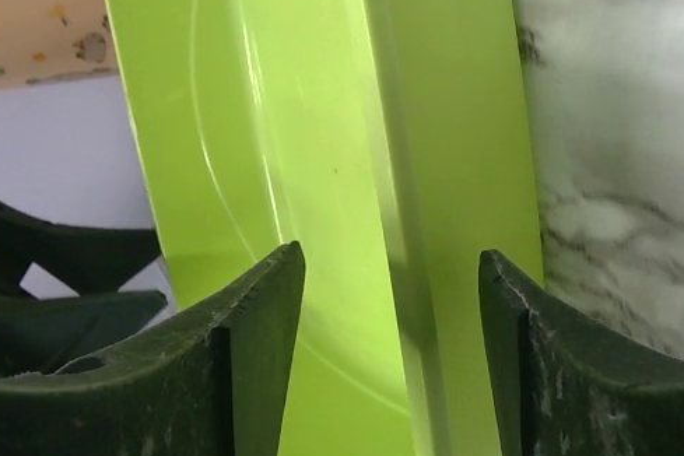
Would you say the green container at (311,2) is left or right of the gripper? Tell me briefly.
Left, I think.
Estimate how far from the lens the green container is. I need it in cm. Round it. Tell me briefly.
Close to 29 centimetres.
